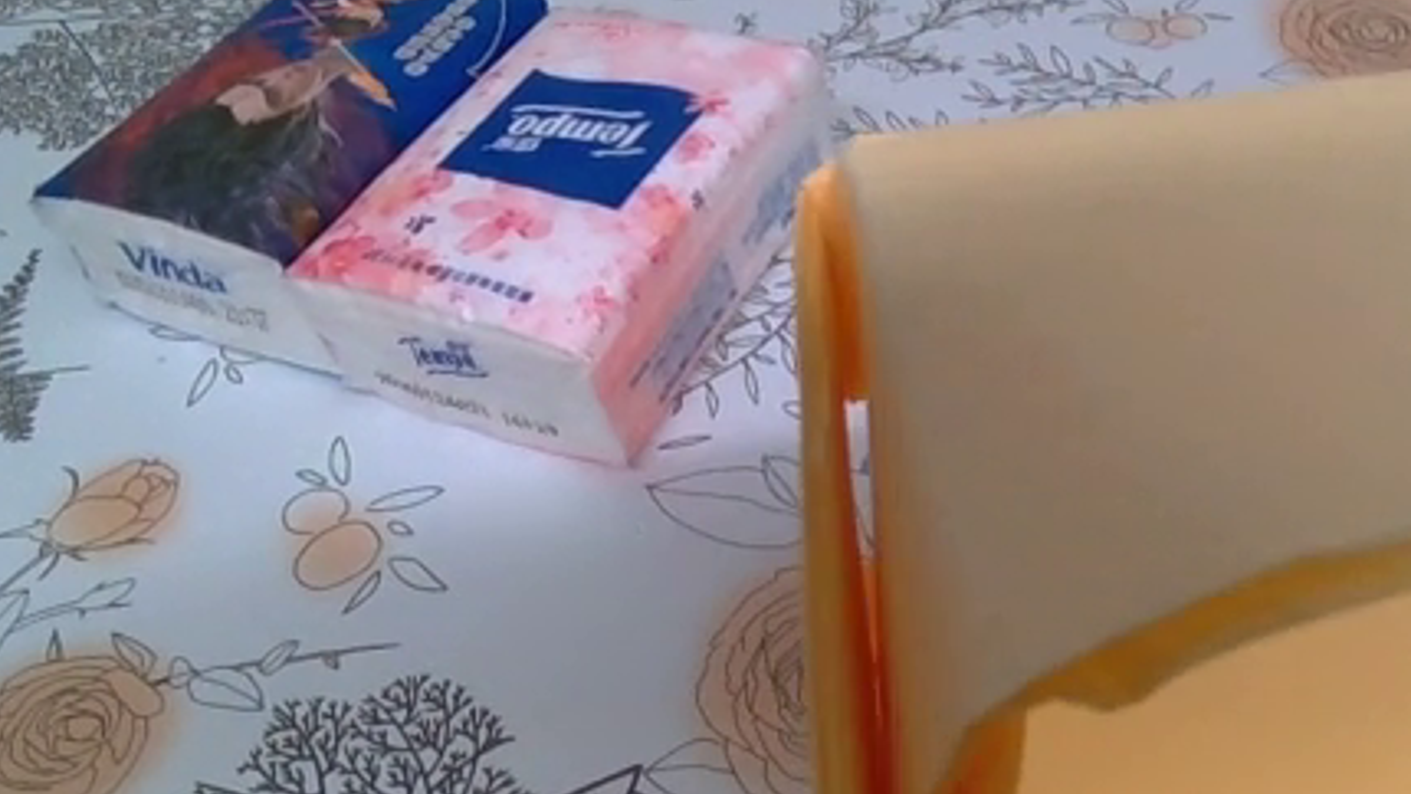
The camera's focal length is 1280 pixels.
Looking at the pink tissue pack, how wide is it? Answer in centimeters. Tell me briefly.

I'd say 5.5 centimeters.

Please report the distance between the lens and the pink tissue pack. Answer in centimeters. Tell me briefly.

17.3 centimeters or so.

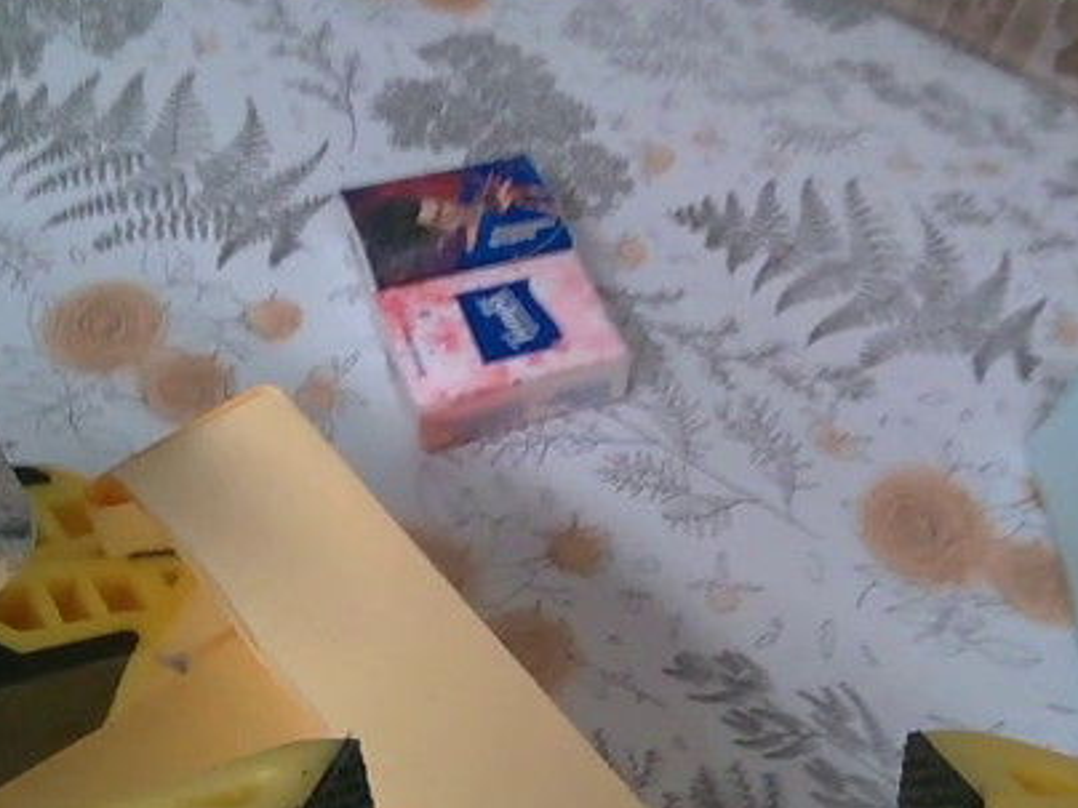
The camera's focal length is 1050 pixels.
Looking at the box located at 502,340, how wide is it? Answer in centimeters. Tell me briefly.

I'd say 7.3 centimeters.

Please report the distance between the lens and the box located at 502,340. Answer in centimeters. Tell me briefly.

34.3 centimeters or so.

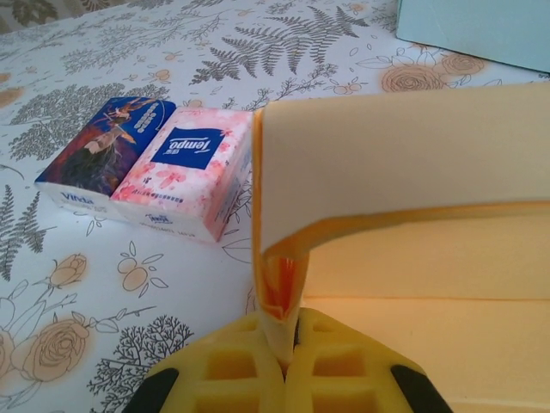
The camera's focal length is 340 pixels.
Please report the distance between the lens and the yellow-orange paper box blank. Answer in centimeters. Tell me briefly.

5.3 centimeters or so.

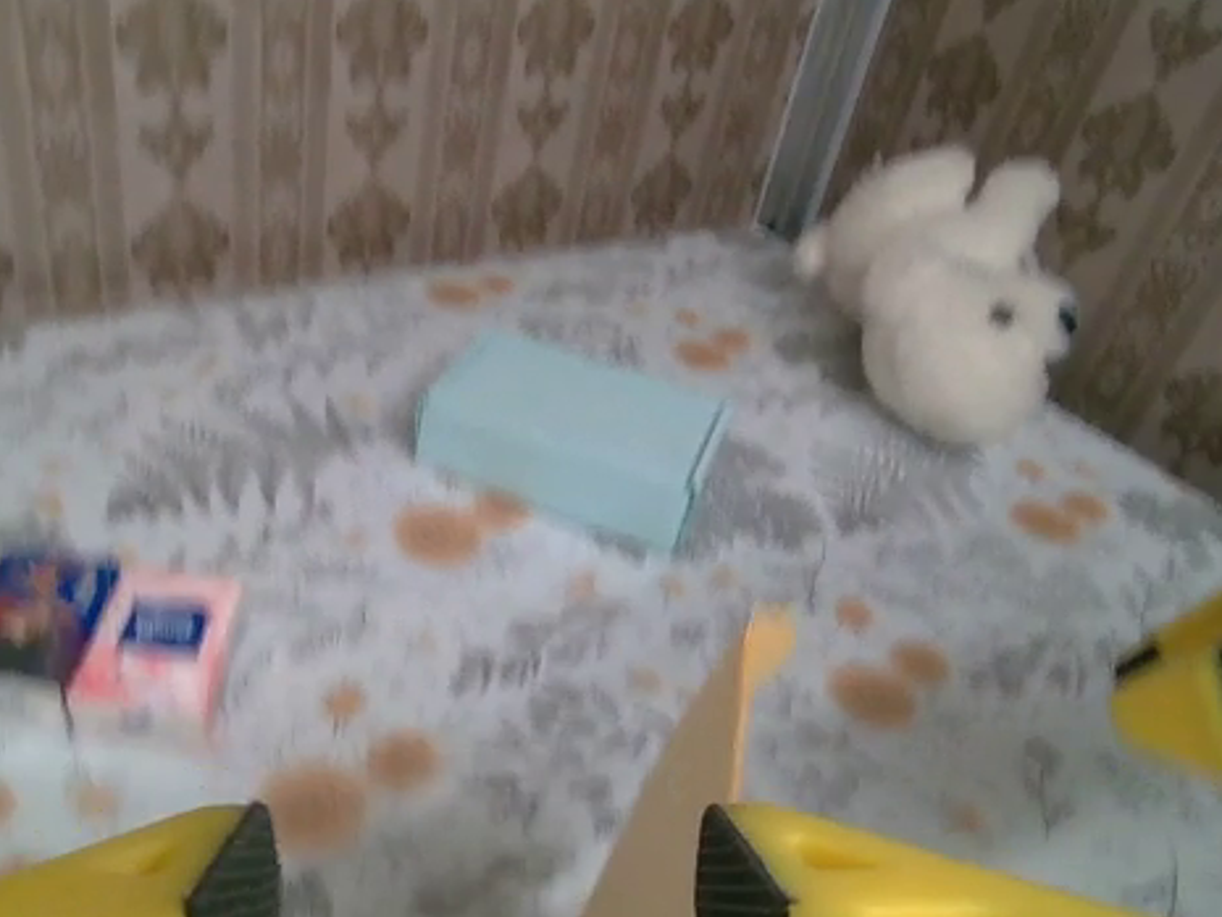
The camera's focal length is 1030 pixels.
Please report the distance between the lens and the teal box. Answer in centimeters. Tell me briefly.

53.0 centimeters or so.

